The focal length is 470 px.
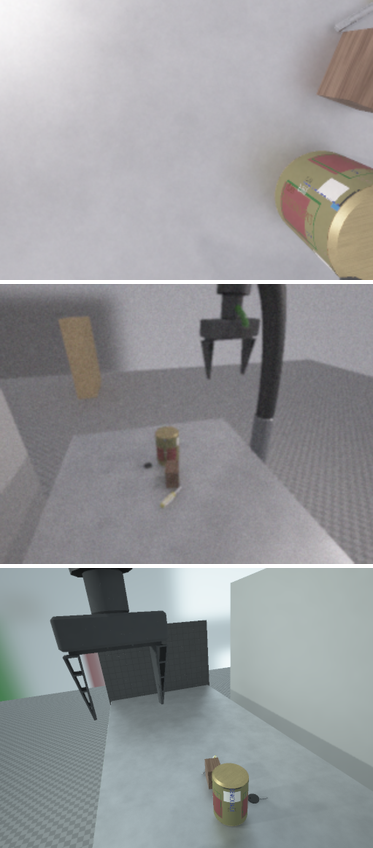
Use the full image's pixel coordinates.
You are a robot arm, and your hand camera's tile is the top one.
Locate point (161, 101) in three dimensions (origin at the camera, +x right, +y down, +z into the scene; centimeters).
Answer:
(-2.1, -3.1, 38.2)

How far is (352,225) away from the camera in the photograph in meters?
0.300

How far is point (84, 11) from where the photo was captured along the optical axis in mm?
361

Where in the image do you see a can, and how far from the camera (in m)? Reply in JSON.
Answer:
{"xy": [362, 220], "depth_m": 0.300}

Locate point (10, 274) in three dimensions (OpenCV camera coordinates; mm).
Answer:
(-153, 117, 389)

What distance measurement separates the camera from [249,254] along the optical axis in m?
0.414

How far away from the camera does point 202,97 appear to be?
386 mm

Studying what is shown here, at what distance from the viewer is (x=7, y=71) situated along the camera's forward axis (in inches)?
14.19

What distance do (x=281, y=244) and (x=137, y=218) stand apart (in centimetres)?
12.7

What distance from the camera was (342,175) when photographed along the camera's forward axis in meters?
0.331

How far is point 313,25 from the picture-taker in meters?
0.388

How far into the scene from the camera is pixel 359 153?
16.20 inches
